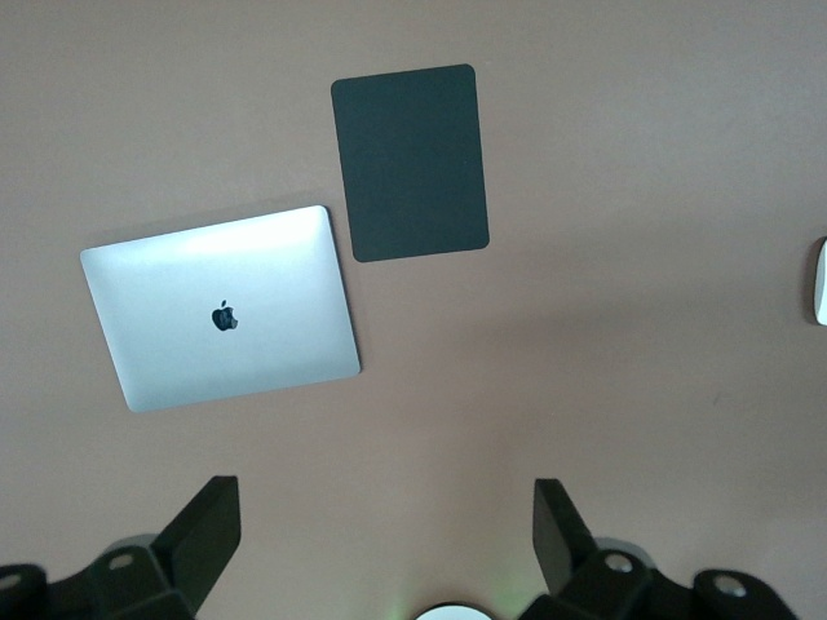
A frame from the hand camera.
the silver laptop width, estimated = 21 centimetres
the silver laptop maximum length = 30 centimetres
